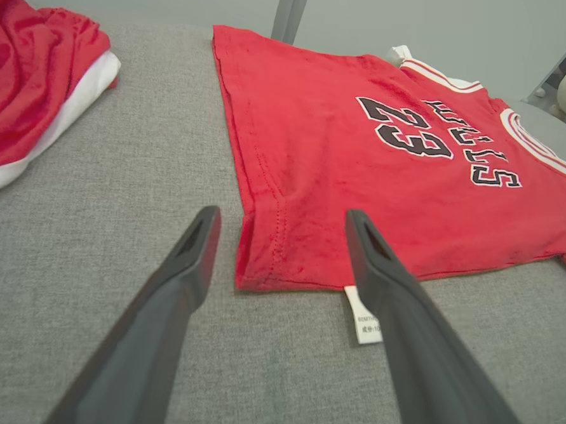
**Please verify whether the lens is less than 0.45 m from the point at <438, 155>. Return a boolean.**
true

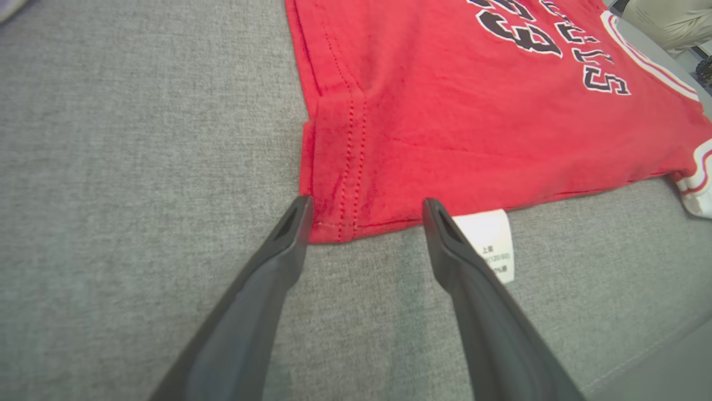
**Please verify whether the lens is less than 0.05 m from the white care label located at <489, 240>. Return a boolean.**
false

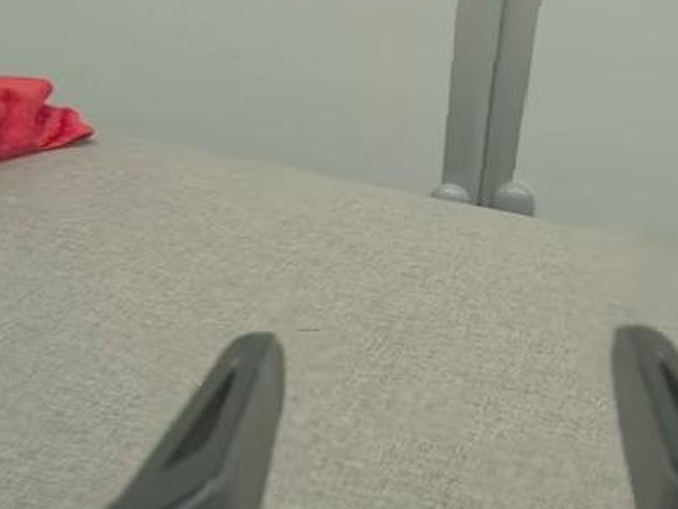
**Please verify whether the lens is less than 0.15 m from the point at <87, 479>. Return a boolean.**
false

